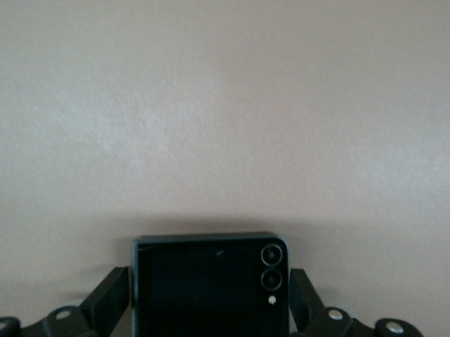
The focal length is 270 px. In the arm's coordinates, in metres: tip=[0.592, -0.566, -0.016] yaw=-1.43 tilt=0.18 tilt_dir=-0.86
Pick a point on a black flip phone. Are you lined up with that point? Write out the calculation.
Black flip phone: pixel (209, 284)
Where the gripper would land: (210, 274)
Gap right in the image: about -0.002 m
Gap up in the image: about 0.005 m (as if seen from straight overhead; perspective puts the point's pixel below the landing spot)
Image right, in the arm's axes = (cos(yaw), sin(yaw)) = (cos(-1.43), sin(-1.43)) = (0.140, -0.990)
Image up, in the arm's axes = (-sin(yaw), cos(yaw)) = (0.990, 0.140)
Move = gap right * image right + gap up * image up = -0.002 * (0.140, -0.990) + 0.005 * (0.990, 0.140) = (0.005, 0.003) m
Target = tip + move = (0.592, -0.566) + (0.005, 0.003) = (0.597, -0.563) m
Distance to move = sqrt(0.005^2 + 0.003^2) = 0.006 m
Lined up (within 0.02 m)? 0.006 < 0.02, so yes
